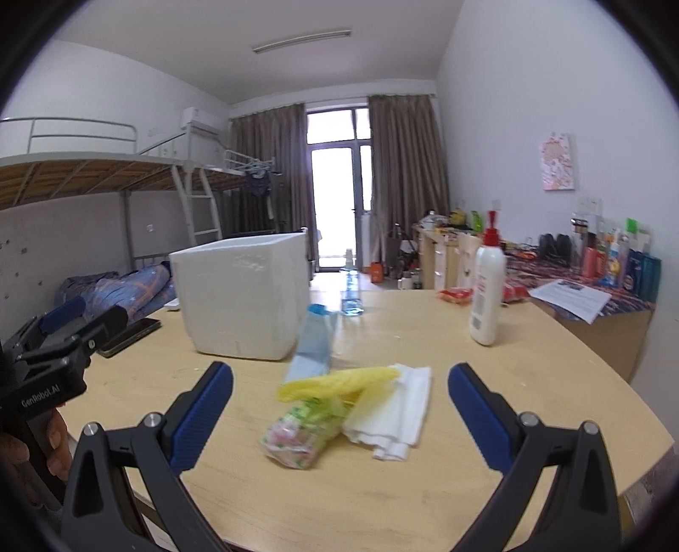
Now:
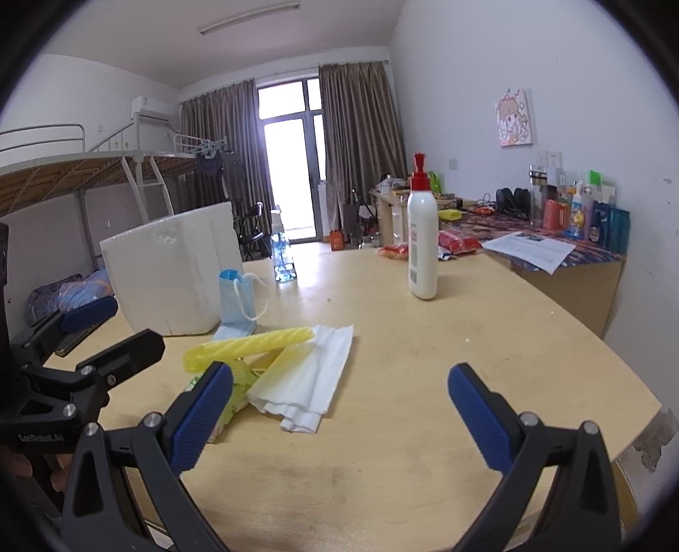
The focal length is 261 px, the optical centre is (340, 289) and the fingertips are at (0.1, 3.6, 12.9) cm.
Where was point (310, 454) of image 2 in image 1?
[401, 479]
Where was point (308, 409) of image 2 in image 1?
[399, 440]
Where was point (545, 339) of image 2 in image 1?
[585, 386]
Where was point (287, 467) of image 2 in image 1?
[380, 491]
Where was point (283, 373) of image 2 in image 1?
[373, 407]
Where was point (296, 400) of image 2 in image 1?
[390, 432]
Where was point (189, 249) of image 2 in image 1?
[274, 278]
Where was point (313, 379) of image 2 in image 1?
[400, 414]
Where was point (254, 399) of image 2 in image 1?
[348, 430]
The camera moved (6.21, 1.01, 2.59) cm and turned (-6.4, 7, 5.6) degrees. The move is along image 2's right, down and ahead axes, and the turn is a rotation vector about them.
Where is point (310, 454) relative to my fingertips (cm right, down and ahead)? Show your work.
In image 1: (401, 479)
Lens distortion: too large to triangulate
Estimated depth ≈ 15.6 cm
Right of the camera ≈ -2.1 cm
Down from the camera ≈ 11.6 cm
From the fingertips = (right, down, depth) − fingertips = (-2.1, 11.6, 15.6) − (0.1, 3.6, 12.9) = (-2.2, 8.0, 2.7) cm
If I closed now, would that point be between the fingertips? no
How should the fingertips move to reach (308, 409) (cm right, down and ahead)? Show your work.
In image 1: (399, 440)
Lens distortion: too large to triangulate
Estimated depth ≈ 18.5 cm
Right of the camera ≈ -2.4 cm
Down from the camera ≈ 9.3 cm
From the fingertips = (right, down, depth) − fingertips = (-2.4, 9.3, 18.5) − (0.1, 3.6, 12.9) = (-2.5, 5.7, 5.6) cm
If I closed now, would that point be between the fingertips? no
